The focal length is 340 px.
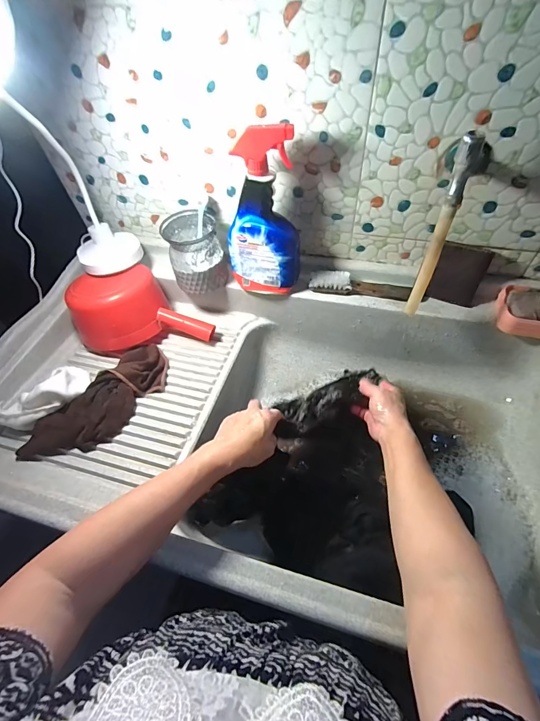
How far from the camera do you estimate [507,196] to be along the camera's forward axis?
1.631 feet

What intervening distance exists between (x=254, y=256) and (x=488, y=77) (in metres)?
0.38

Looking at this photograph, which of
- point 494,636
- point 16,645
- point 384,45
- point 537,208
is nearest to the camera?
point 16,645

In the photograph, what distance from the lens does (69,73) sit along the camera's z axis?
1.709 ft

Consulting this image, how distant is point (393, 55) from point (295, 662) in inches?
24.78

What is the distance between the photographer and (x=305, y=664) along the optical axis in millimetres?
258

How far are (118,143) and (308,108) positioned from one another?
34.0cm

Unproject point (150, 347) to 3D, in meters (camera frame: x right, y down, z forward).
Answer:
(-0.232, -0.024, 0.655)

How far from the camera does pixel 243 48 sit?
44.1cm

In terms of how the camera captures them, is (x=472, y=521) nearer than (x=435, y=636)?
No

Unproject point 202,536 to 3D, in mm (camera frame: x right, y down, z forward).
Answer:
(-100, 262, 505)

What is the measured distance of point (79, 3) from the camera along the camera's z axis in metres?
0.45

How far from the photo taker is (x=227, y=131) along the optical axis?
1.738ft

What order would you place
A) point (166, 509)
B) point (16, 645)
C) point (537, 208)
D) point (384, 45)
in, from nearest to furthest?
point (16, 645)
point (166, 509)
point (384, 45)
point (537, 208)

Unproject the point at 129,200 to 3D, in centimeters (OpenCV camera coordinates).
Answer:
(-28.4, -32.3, 68.6)

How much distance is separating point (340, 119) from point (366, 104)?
38 mm

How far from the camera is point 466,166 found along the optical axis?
42.3 cm

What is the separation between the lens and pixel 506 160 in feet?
1.52

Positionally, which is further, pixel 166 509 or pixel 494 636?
pixel 166 509

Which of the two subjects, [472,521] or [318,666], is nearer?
[318,666]

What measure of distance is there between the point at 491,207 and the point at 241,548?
650 millimetres

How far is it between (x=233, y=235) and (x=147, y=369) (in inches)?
11.05

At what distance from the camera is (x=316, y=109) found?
47.5cm
